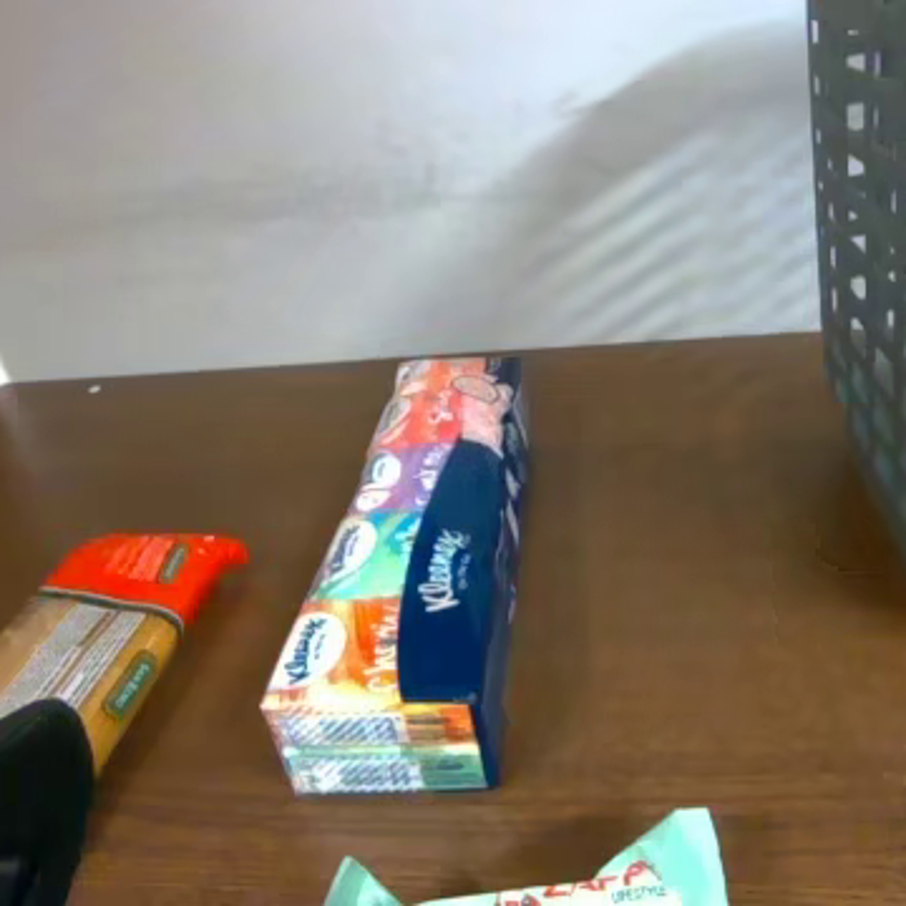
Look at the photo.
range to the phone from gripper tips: not visible
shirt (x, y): not in the image
gripper tip distance to the long orange pasta packet: 0.30 m
tissue pack position in the image: 408,592
